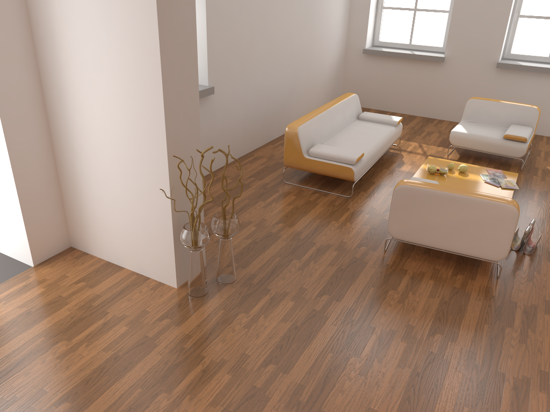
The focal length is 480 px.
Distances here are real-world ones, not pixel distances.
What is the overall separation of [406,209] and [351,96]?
2.99m

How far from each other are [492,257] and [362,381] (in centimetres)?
158

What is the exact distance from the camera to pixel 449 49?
745 cm

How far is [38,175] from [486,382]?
131 inches

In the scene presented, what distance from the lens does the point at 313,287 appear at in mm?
3548

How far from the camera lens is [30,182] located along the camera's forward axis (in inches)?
137

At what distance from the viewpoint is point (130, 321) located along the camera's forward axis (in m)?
3.14

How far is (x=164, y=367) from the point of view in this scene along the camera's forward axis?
2785 millimetres

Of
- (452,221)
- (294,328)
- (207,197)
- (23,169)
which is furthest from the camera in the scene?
(207,197)

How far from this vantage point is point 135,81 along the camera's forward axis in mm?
2931

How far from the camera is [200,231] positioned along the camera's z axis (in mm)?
3162

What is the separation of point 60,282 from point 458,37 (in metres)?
6.63

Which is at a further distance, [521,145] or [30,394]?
[521,145]

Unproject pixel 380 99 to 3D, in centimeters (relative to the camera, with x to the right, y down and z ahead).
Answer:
(183, -185, 828)

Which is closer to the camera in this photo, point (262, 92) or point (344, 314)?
point (344, 314)

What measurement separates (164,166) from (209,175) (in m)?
2.36

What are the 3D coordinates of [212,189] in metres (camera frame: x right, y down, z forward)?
(-0.66, -0.18, 5.09)

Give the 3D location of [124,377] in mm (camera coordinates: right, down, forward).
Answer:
(-856, 978, 2706)

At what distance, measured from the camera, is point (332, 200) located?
4933mm

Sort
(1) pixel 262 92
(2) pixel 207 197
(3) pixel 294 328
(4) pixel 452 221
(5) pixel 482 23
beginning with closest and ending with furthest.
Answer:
1. (3) pixel 294 328
2. (4) pixel 452 221
3. (2) pixel 207 197
4. (1) pixel 262 92
5. (5) pixel 482 23

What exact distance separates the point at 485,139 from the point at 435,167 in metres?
1.19

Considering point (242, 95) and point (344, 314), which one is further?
point (242, 95)

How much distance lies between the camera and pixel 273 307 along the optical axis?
3.32 metres
